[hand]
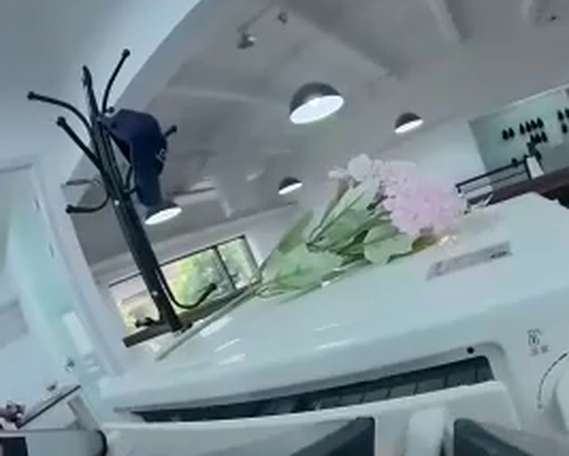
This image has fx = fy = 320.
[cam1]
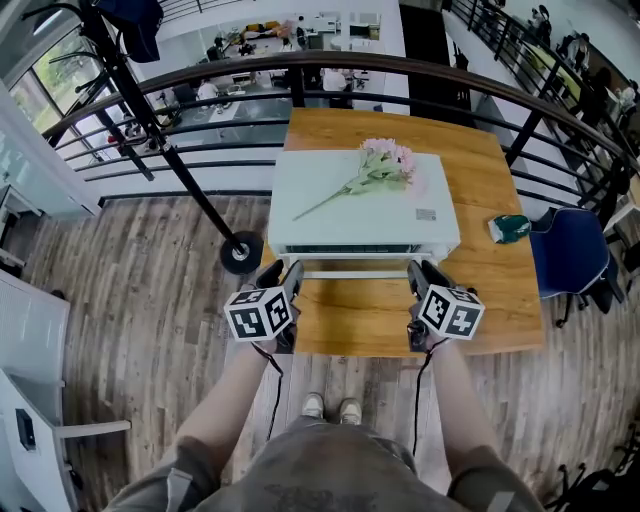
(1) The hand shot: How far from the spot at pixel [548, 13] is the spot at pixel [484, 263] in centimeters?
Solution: 601.5cm
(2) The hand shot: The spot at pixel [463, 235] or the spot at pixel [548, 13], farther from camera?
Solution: The spot at pixel [548, 13]
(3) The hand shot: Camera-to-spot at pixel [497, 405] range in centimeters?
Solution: 9.2cm
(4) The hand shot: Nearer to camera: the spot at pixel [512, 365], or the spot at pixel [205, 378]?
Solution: The spot at pixel [512, 365]
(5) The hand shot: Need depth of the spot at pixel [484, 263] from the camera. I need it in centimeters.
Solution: 13.6cm
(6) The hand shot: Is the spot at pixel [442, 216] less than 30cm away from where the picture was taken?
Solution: Yes
